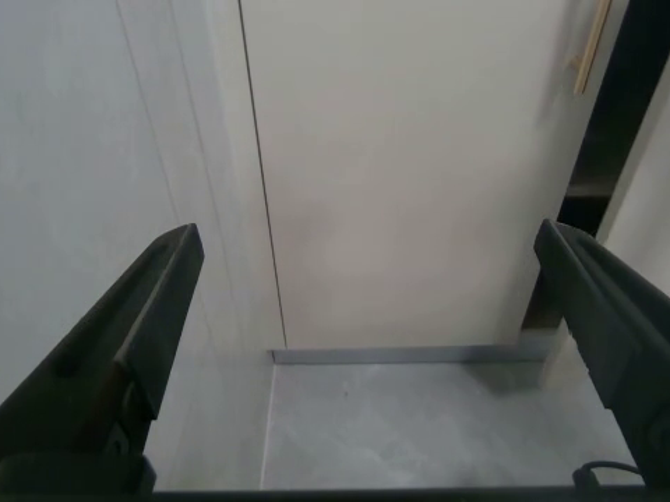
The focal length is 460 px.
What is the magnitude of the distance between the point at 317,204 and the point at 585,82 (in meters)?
0.33

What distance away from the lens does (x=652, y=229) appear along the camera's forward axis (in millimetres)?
617

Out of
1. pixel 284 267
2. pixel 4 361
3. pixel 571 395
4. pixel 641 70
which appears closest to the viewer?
pixel 4 361

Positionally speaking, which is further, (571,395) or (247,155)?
(571,395)

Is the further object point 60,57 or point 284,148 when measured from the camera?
point 284,148

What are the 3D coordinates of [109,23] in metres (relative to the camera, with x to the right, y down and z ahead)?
(-0.121, -0.123, 0.245)

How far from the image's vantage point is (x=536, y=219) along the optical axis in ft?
2.00

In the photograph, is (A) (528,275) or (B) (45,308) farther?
(A) (528,275)

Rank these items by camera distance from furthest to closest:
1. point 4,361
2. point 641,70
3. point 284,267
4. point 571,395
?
point 571,395
point 284,267
point 641,70
point 4,361

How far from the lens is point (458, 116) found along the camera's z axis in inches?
20.35

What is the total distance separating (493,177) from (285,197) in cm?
26.1

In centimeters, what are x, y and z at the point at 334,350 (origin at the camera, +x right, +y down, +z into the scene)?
(-0.1, 18.1, 82.3)

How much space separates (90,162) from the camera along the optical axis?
22.7cm

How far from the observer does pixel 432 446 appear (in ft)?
2.41

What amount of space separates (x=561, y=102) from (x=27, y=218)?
0.53 meters

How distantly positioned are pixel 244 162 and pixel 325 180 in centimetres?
9.9

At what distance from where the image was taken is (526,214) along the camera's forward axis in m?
0.60

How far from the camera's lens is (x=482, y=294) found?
0.69 meters

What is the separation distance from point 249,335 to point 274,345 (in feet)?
0.42

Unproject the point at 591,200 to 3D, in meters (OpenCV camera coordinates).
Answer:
(0.337, -0.067, 0.594)

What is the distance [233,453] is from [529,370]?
1.836 feet

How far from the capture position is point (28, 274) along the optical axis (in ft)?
0.60

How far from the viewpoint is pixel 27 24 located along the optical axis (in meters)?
0.18
